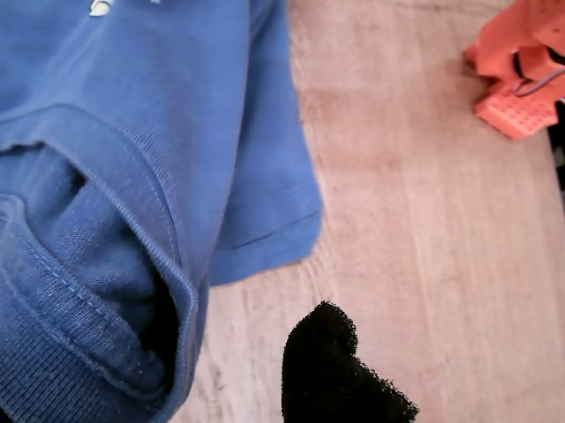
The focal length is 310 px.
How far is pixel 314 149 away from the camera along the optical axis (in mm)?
233

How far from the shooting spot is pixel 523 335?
26.8 cm

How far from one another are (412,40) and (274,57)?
13.8 cm

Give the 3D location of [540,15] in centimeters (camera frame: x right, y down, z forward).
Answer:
(17.2, -12.8, 19.7)

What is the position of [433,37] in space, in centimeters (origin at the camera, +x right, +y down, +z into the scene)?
(14.1, -15.8, 28.2)

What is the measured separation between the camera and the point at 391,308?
0.234 m

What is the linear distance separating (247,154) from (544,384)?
0.332 meters

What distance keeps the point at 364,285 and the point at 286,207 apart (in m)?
0.084

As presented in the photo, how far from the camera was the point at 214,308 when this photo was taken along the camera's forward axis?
19.8cm

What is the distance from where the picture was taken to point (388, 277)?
0.236 m

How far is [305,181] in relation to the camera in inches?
8.83

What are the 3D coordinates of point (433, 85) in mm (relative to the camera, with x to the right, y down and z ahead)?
(137, -111, 274)

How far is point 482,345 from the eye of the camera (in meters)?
0.254

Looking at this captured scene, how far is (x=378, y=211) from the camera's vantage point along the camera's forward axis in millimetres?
241

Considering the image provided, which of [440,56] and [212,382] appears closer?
[212,382]

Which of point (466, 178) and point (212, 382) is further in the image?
point (466, 178)

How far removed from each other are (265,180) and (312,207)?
4.0 cm

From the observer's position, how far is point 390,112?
0.844ft

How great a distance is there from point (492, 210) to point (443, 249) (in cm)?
6.7
